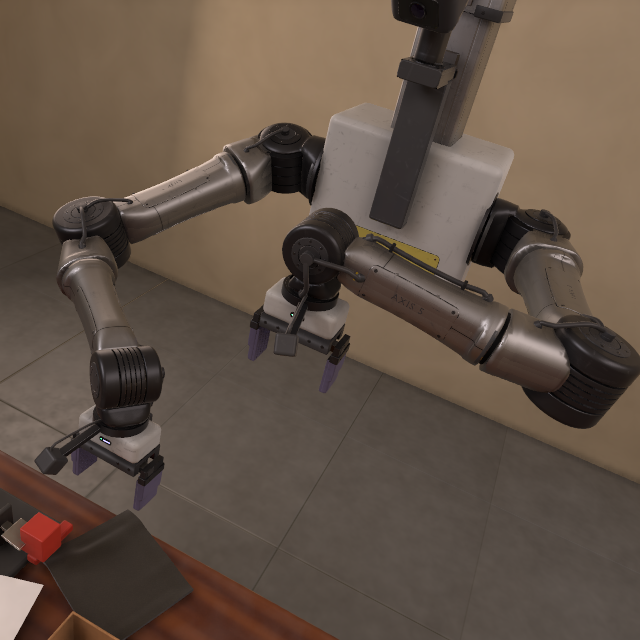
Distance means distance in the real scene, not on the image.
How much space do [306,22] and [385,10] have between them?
30.8 cm

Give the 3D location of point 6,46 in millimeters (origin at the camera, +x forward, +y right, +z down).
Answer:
(2774, -1484, -1295)

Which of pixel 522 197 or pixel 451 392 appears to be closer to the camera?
pixel 522 197

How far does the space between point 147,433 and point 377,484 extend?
153.2 cm

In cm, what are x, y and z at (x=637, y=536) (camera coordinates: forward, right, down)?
(221.2, 119.9, 81.7)

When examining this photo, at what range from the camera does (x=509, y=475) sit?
7.671 ft

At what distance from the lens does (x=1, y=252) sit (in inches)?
113.22

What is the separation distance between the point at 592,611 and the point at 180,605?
1.658m

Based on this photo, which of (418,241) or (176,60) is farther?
(176,60)

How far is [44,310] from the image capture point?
2.571 metres

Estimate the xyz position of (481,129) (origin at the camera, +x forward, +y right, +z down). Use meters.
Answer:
(2.108, 0.581, -0.686)

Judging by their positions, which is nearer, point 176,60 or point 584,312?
point 584,312

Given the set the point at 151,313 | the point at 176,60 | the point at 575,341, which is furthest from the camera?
the point at 151,313

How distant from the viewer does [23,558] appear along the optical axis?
0.749 m

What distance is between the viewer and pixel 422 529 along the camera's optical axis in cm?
202.0

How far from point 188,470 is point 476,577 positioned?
1.019 metres

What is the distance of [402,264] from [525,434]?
216.9cm

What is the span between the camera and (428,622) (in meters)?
1.738

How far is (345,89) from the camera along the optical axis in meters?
2.237

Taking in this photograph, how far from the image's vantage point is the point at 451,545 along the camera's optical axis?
6.529 feet

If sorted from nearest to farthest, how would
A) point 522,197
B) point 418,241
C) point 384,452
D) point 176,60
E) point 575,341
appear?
point 575,341 → point 418,241 → point 522,197 → point 384,452 → point 176,60

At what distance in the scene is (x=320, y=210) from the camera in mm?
683

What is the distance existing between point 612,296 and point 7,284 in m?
2.561
